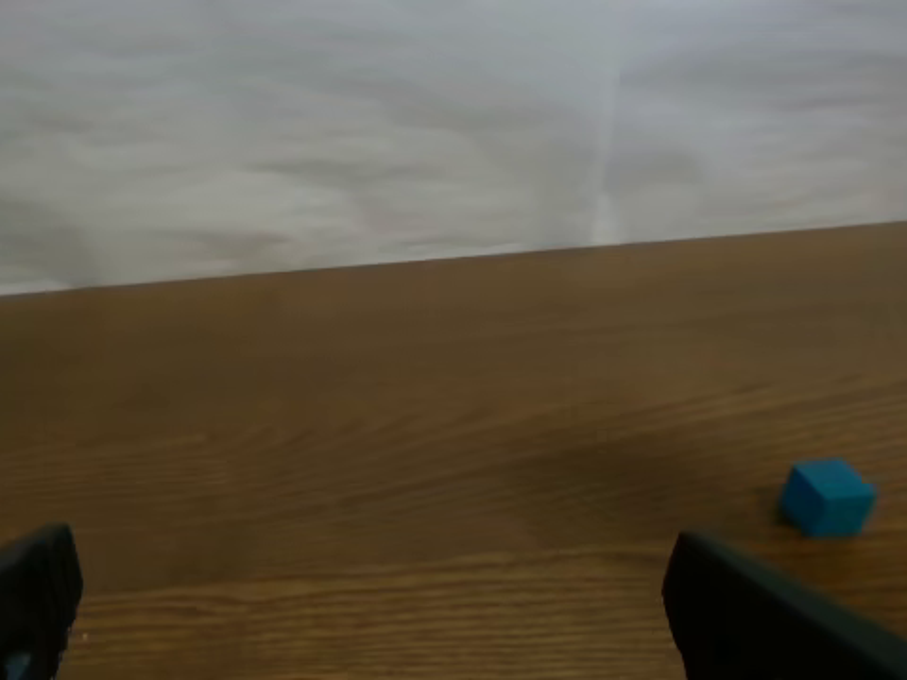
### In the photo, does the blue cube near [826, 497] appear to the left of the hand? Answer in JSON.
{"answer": false}

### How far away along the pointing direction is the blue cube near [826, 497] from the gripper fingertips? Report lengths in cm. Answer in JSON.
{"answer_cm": 17.3}

